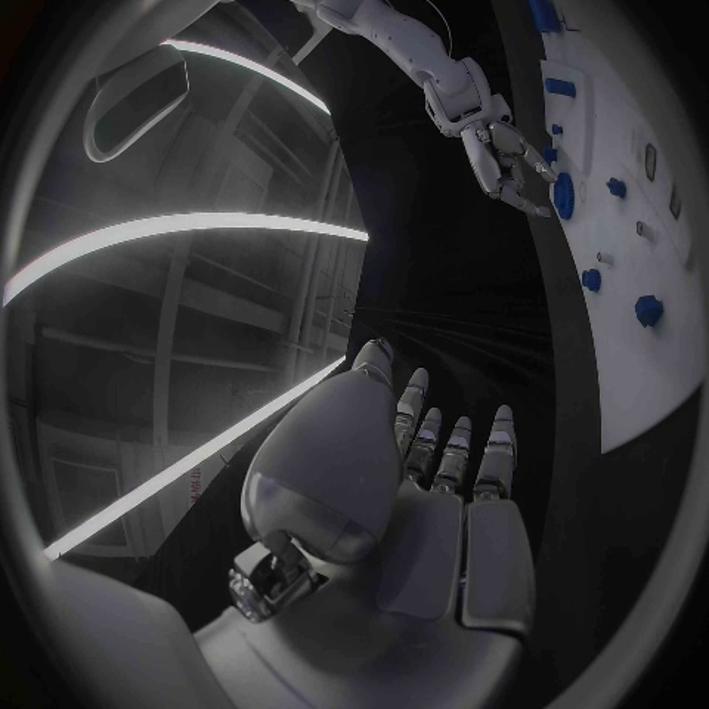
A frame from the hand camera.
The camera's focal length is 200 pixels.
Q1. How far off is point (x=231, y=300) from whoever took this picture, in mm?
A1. 1862 millimetres.

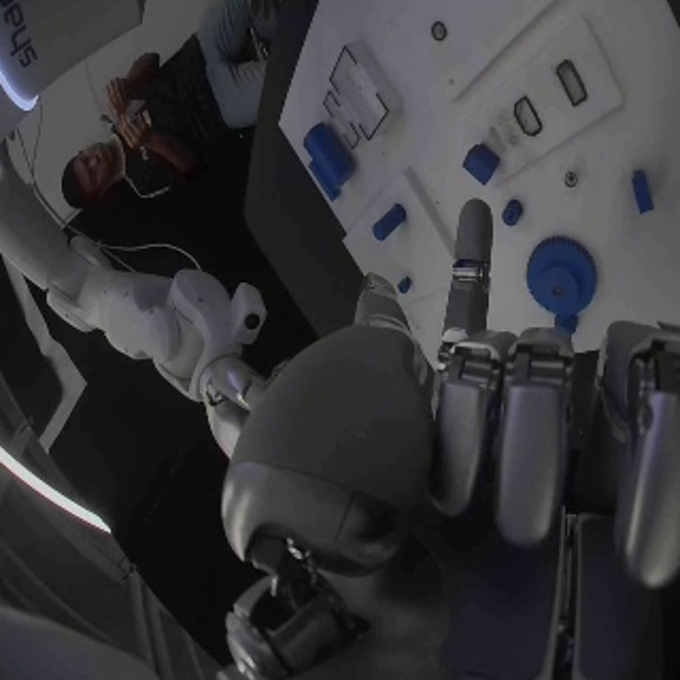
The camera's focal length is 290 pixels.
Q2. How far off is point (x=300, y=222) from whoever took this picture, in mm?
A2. 457 millimetres.

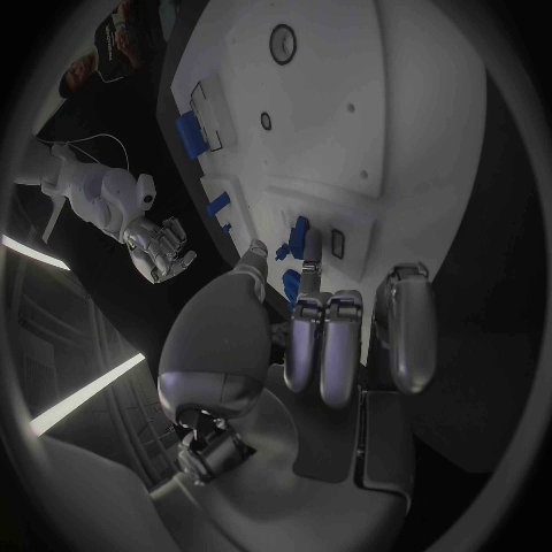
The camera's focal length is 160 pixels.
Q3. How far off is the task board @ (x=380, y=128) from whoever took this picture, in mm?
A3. 53 millimetres.

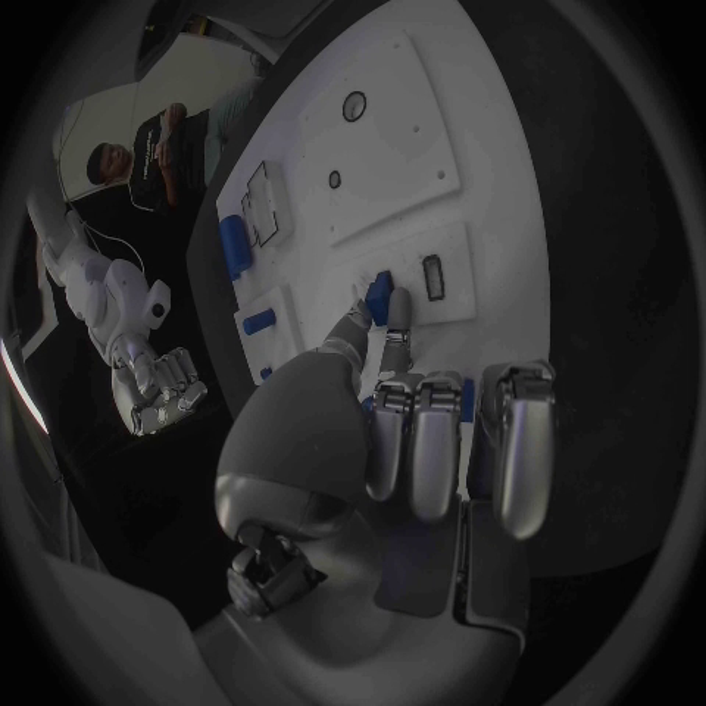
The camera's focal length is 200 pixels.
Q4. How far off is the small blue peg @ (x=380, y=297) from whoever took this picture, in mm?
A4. 123 millimetres.

